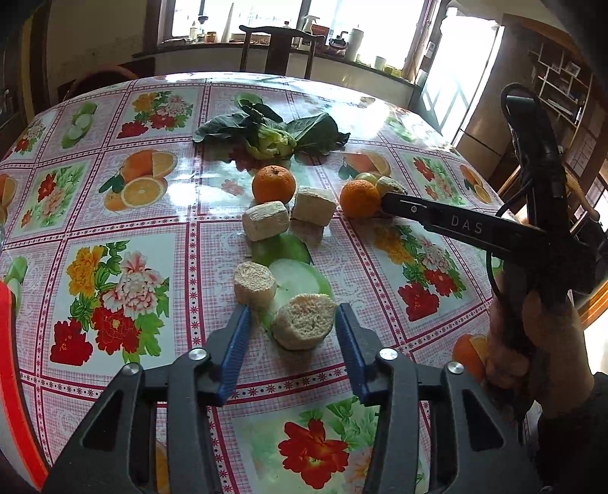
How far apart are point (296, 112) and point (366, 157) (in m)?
0.119

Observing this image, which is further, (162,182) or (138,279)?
(162,182)

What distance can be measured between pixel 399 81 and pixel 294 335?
5.956ft

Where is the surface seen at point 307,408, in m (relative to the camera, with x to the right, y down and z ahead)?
(0.008, 0.083, 0.101)

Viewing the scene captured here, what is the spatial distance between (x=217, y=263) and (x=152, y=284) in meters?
0.045

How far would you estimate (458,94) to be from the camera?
2.951 ft

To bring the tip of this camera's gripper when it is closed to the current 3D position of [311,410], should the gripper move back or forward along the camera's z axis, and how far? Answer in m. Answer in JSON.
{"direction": "back", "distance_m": 0.029}

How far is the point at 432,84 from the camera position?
109.4 centimetres

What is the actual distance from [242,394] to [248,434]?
0.022m

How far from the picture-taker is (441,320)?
0.149 metres

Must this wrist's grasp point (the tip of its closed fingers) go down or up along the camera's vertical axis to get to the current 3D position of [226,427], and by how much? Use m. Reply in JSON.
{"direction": "down", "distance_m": 0.053}

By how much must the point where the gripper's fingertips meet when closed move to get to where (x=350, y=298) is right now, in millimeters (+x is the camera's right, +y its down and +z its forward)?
(39, -2, 19)

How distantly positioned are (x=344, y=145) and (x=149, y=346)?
0.939 ft

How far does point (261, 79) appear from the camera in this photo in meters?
0.301

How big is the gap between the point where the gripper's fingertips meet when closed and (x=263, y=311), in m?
0.017

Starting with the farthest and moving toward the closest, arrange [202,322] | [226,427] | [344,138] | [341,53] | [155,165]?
[341,53]
[344,138]
[155,165]
[202,322]
[226,427]

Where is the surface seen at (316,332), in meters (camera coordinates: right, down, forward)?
(0.011, 0.037, 0.098)

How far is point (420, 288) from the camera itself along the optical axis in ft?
0.544

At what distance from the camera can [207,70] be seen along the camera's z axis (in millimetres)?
1000

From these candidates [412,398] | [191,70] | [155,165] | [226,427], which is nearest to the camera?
[412,398]

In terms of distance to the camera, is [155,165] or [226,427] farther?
[155,165]

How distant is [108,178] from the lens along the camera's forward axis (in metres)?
0.174

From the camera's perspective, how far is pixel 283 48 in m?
0.917

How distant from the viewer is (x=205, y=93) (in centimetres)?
25.6

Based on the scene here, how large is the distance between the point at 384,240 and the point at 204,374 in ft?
0.567

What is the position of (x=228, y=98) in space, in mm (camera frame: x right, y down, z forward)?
(-88, -208, 265)
